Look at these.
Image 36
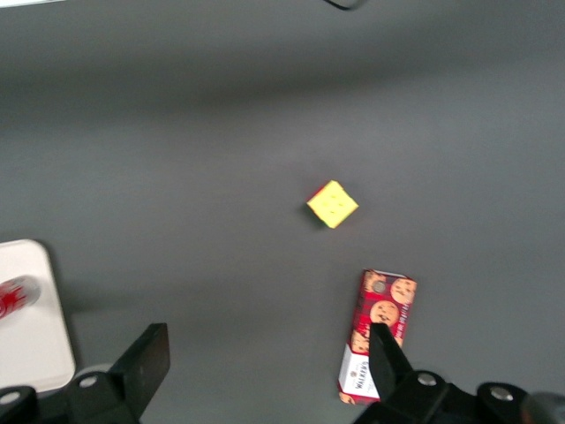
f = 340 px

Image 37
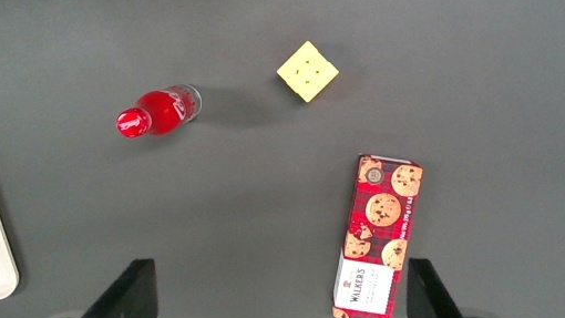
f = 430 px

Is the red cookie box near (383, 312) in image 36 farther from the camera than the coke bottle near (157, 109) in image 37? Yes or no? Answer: Yes.
